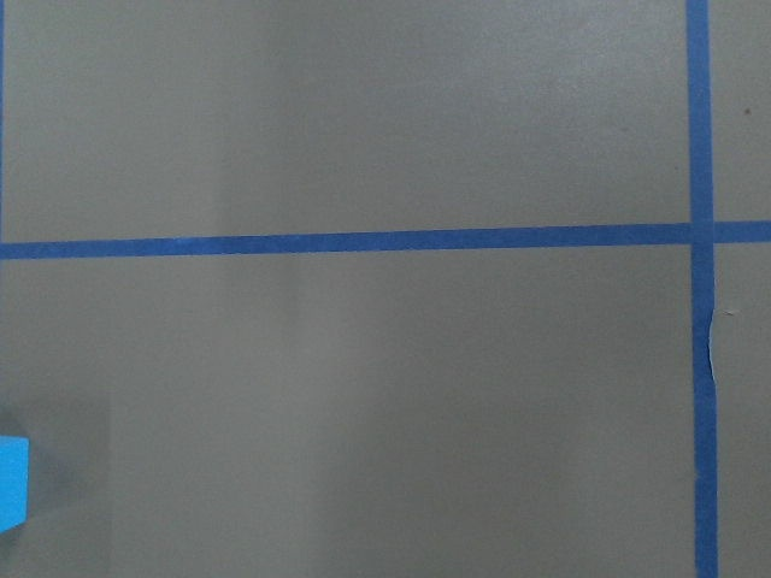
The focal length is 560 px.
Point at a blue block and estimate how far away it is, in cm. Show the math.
Location: (15, 448)
Opposite edges: (14, 437), (14, 526)
Size in pixels = 526 - 437 = 89 px
Physical size ≈ 5.0 cm
Depth = focal length × physical size / size in pixels = 560 × 5.0 / 89 = 31.5 cm
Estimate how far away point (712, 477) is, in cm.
25.9
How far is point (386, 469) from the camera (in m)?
0.287
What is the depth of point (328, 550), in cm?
29.1
